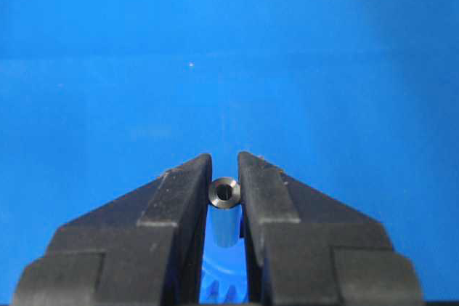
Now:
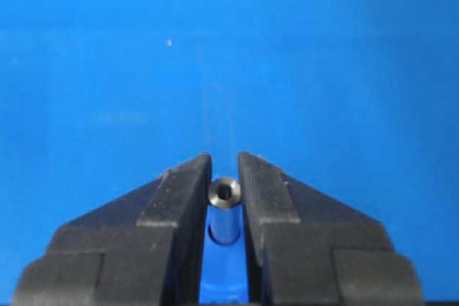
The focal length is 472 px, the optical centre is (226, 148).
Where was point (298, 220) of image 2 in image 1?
on the gripper
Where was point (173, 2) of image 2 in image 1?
[193, 28]
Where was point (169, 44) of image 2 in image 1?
[190, 66]
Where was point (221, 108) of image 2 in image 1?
[237, 122]
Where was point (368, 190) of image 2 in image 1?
[371, 192]
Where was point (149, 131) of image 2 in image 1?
[174, 145]
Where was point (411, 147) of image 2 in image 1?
[410, 152]
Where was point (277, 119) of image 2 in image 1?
[288, 130]
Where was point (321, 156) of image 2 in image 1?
[327, 163]
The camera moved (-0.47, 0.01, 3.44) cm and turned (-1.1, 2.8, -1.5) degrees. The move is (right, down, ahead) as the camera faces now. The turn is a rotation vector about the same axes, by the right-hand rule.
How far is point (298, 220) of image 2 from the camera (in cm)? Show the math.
Match in image 1: it moves with the camera, so can't triangulate
Depth by eye ≈ 9.5 cm
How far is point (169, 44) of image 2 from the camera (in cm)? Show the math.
Match in image 1: (190, 66)
Lens distortion: small
Without the rotation = (190, 66) rotated by (1.1, -2.8, 1.5) degrees = (169, 55)
Shift in y = 55 - 44 = 11 px
Pixels from centre = 55 - 148 = -93 px
Depth = (focal length · move down - pixels from centre · move ahead) / shift = (472 · 0.01 - (-93) · 3.44) / 11 = (4.72 - (-319.92)) / 11 = 324.64 / 11 = 29.5 cm
